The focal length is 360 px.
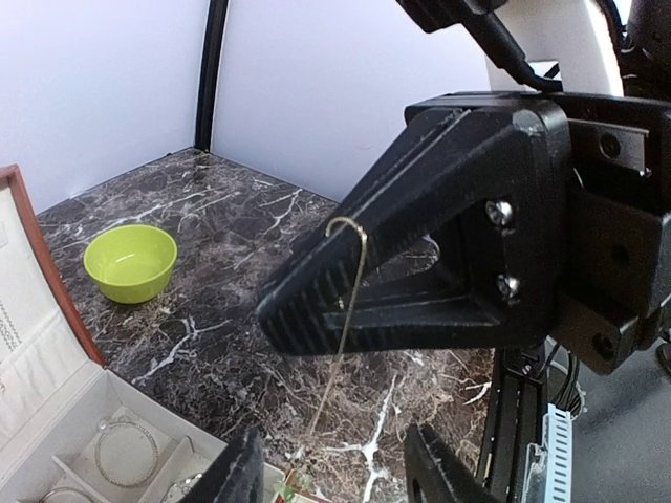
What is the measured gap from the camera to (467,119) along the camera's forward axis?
3.13 inches

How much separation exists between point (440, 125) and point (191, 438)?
10.66 inches

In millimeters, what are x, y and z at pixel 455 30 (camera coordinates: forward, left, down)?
(504, -219, -377)

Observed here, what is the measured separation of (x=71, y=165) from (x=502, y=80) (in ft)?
2.19

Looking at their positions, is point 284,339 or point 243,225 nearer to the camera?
point 284,339

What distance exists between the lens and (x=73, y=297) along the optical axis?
359 millimetres

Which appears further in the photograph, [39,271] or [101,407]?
[101,407]

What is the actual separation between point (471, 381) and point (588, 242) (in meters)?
0.37

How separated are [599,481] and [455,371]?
0.24 m

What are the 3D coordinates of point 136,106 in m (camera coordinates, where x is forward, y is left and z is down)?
(0.602, 0.374, -0.289)

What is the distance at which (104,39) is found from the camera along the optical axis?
459mm

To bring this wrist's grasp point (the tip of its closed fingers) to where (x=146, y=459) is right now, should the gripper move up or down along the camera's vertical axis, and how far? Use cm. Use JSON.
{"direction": "down", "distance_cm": 12.0}

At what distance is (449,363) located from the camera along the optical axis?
40.7 cm

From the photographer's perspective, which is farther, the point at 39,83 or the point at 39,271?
the point at 39,83

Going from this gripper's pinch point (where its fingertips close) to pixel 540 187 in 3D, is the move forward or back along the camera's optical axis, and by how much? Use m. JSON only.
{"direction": "back", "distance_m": 0.023}

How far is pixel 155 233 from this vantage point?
41.6 cm

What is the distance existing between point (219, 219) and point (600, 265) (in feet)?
1.77

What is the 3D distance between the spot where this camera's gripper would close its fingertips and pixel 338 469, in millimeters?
232

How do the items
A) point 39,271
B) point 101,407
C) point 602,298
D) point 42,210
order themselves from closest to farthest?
point 602,298 < point 39,271 < point 101,407 < point 42,210

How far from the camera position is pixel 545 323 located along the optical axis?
0.09 m

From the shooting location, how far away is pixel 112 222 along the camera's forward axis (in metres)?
0.49

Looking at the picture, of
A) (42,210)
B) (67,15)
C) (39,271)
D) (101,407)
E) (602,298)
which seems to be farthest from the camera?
(42,210)

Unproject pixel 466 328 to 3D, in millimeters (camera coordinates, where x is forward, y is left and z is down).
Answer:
(90, -37, 20)

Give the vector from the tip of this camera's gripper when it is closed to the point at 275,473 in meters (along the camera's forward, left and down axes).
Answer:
(0.135, 0.040, 0.106)

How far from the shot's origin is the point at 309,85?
2.193 feet

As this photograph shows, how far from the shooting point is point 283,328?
0.09 meters

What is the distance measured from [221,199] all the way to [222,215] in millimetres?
53
